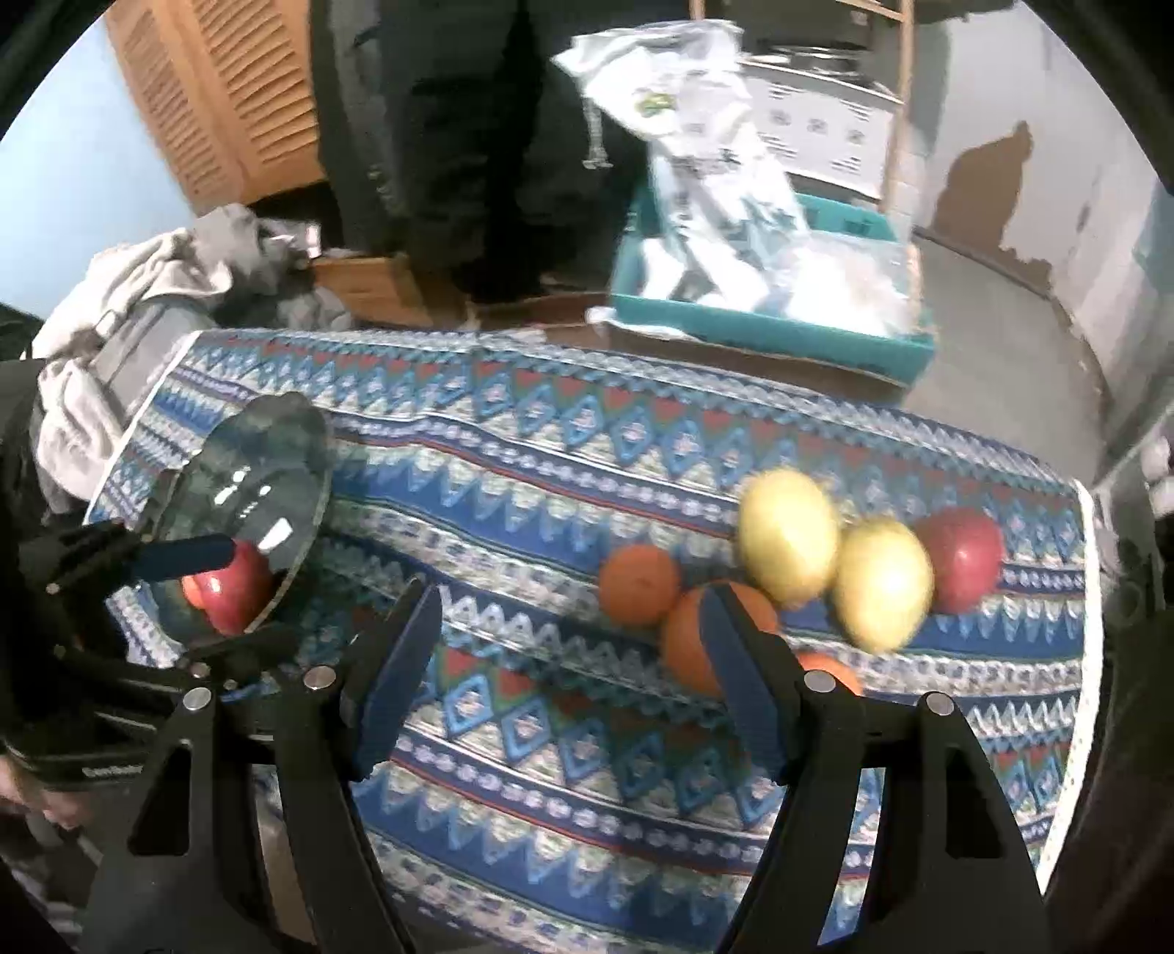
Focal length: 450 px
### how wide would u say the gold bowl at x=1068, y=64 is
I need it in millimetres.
This image doesn't seem to have a gold bowl in it.

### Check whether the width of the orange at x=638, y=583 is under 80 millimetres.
yes

